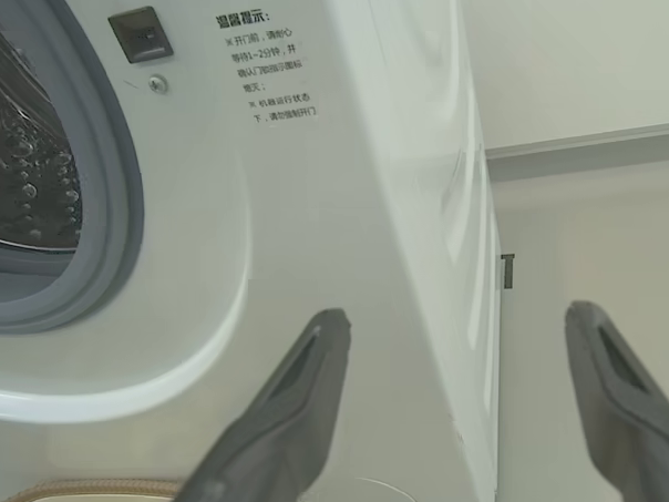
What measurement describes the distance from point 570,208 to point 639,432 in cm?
81.2

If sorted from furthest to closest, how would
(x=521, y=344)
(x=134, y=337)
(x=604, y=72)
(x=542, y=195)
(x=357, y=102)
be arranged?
(x=542, y=195)
(x=604, y=72)
(x=521, y=344)
(x=134, y=337)
(x=357, y=102)

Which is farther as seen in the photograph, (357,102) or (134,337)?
(134,337)

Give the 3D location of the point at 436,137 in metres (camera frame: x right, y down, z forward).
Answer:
(0.067, -0.075, 0.359)

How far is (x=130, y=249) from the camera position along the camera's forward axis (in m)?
0.35

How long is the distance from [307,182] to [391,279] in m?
0.07

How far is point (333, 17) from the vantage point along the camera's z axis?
0.703 ft

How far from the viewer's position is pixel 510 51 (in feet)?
2.53

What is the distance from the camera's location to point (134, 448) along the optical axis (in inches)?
18.07

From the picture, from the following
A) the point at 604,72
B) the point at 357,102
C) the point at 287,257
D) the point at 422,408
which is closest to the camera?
the point at 357,102

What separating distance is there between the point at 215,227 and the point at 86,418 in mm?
221

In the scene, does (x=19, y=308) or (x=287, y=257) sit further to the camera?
(x=19, y=308)

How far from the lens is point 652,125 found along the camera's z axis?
78.4 cm

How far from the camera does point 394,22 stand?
0.921 ft

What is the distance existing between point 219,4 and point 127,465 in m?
0.39

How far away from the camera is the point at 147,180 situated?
0.31m

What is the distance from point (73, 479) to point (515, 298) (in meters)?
0.50

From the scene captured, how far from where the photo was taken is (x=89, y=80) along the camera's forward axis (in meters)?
0.28

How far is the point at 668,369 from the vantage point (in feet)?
1.74

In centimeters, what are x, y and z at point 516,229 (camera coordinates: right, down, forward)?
(27.9, -3.3, 81.5)

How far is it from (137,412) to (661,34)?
0.79m

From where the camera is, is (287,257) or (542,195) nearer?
(287,257)

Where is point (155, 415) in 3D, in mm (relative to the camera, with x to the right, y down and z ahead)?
(-122, 115, 420)
